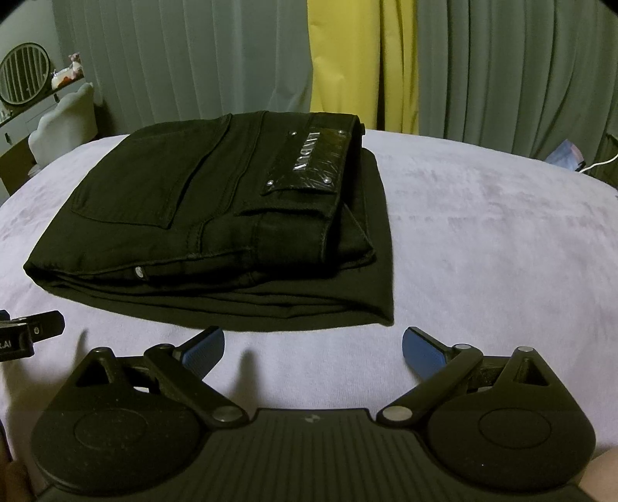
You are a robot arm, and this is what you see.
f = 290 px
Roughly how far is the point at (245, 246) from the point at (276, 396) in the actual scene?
8.8 cm
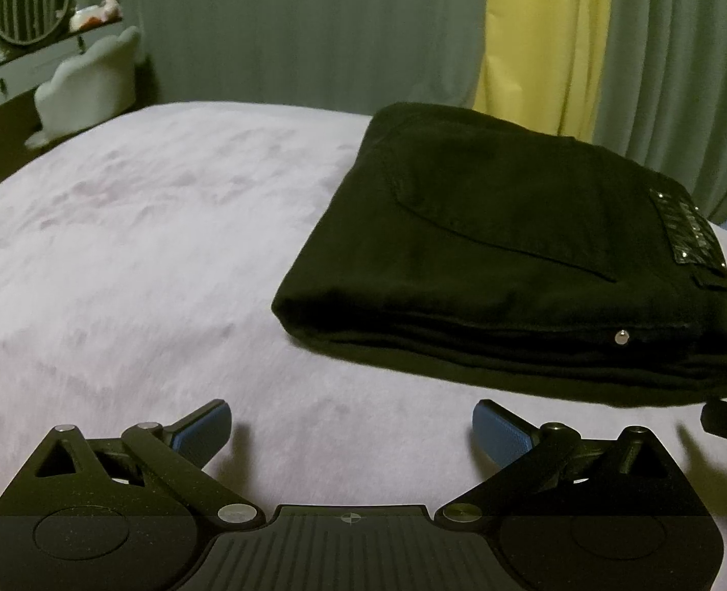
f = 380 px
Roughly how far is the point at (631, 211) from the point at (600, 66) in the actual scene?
89.2 cm
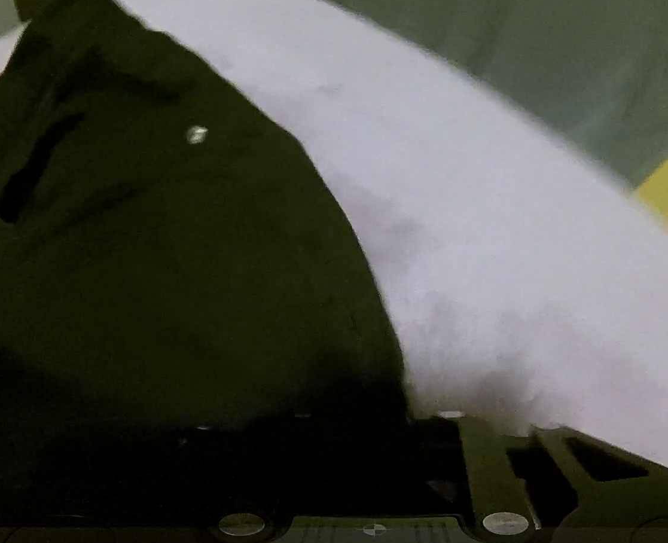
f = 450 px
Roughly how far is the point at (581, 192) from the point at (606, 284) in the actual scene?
7.7 cm
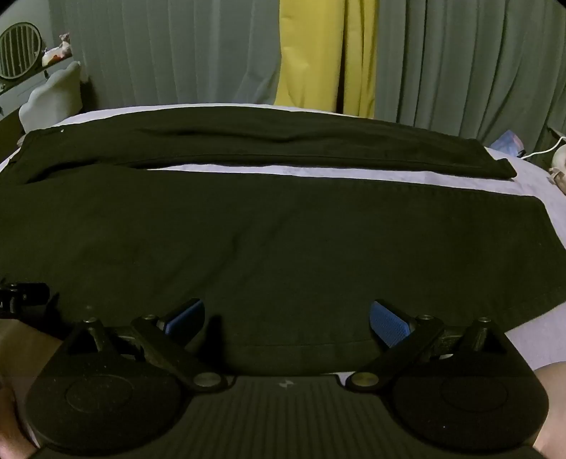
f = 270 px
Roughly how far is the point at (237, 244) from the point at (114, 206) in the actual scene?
13.4 cm
